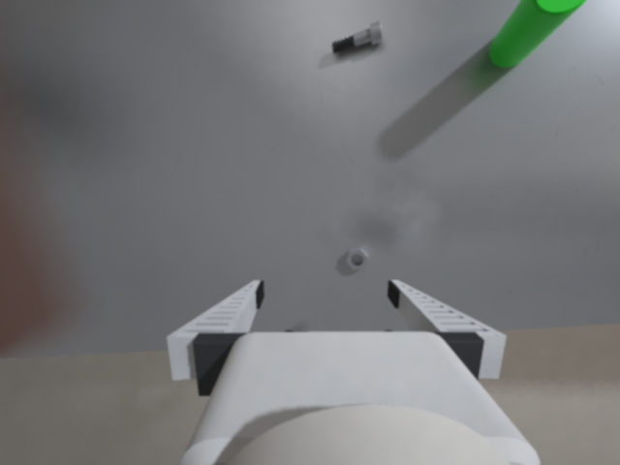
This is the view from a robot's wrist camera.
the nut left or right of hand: right
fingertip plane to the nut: 6.3 cm
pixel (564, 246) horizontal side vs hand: right
